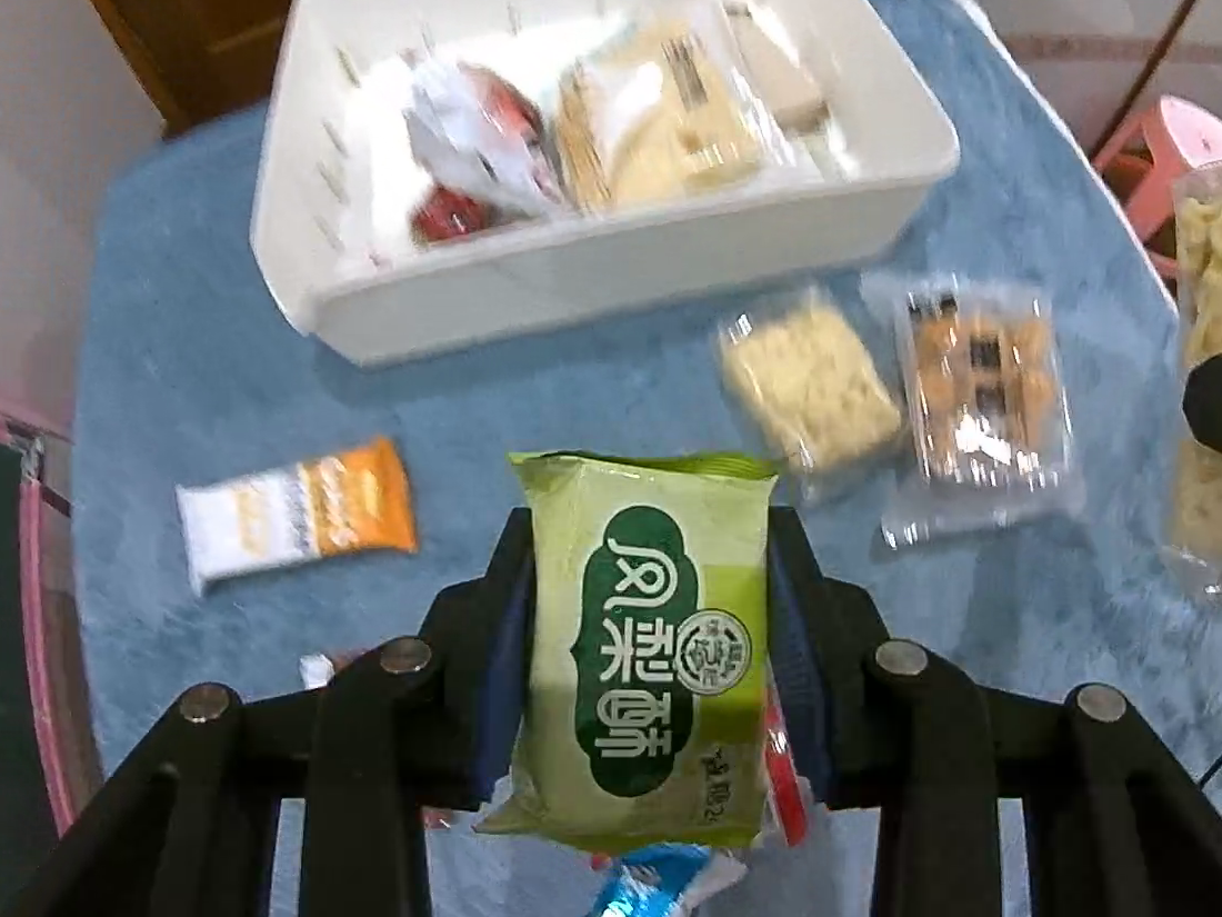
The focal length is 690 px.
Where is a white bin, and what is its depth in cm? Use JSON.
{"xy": [337, 113], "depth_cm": 37.9}
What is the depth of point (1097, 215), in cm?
36.2
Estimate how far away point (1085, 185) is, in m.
0.373
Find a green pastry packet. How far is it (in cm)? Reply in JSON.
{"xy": [648, 638], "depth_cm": 9.5}
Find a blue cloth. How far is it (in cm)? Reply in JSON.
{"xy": [537, 402], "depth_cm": 31.8}
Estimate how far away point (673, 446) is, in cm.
30.8
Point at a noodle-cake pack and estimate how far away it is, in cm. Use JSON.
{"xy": [809, 391], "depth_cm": 28.7}
